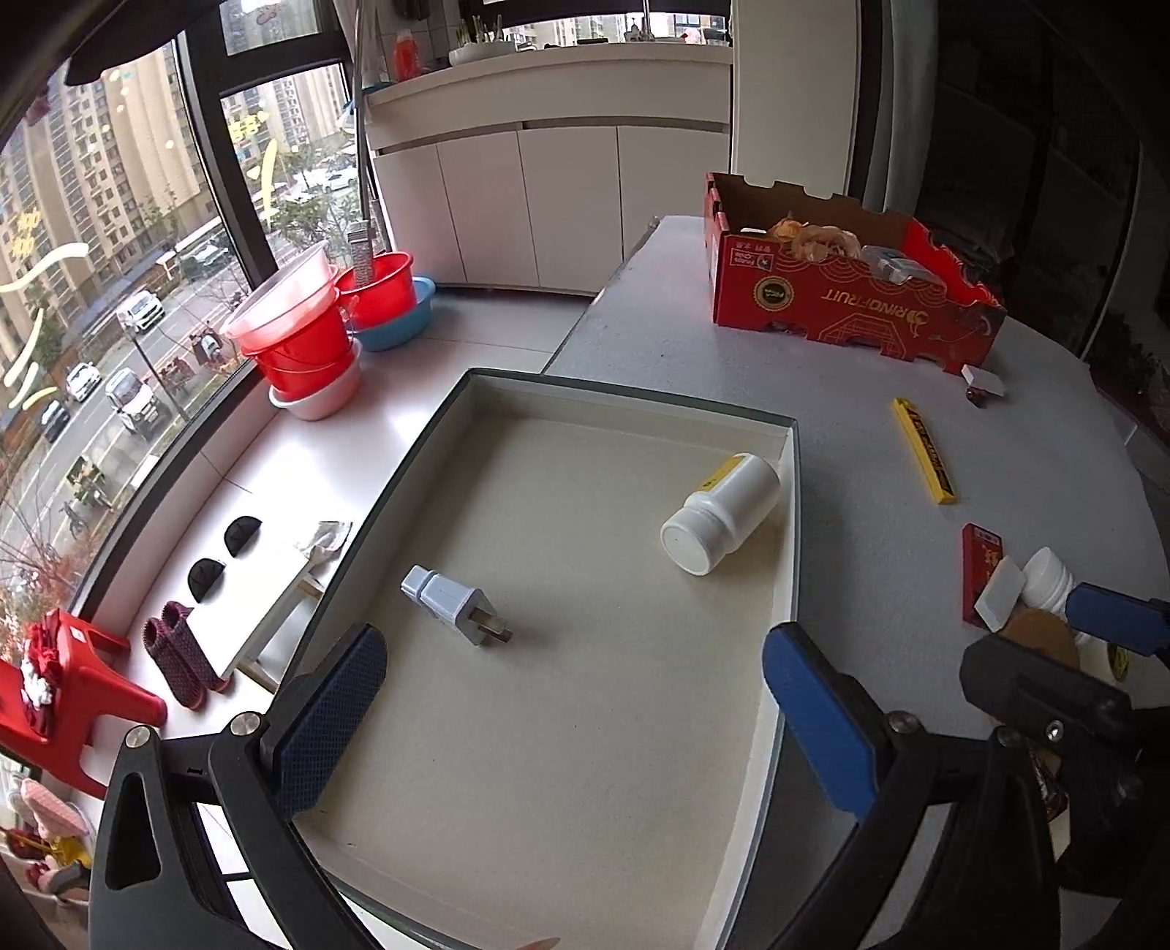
- After spinning the image a full circle, would the red cardboard box near [842, 297] lie right or left of centre? Answer in JSON.
- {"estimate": "right"}
- So that the arms' paths don't cross, which object should the right-hand arm in the image handle, the white pill bottle near [721, 523] or the pale blue plug adapter? Answer in JSON.
- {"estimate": "the white pill bottle"}
- If the pale blue plug adapter had been mistakenly moved to exactly where the white pill bottle near [721, 523] is, which way would it need to go back in the image, left or right? Answer in JSON.
- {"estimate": "left"}
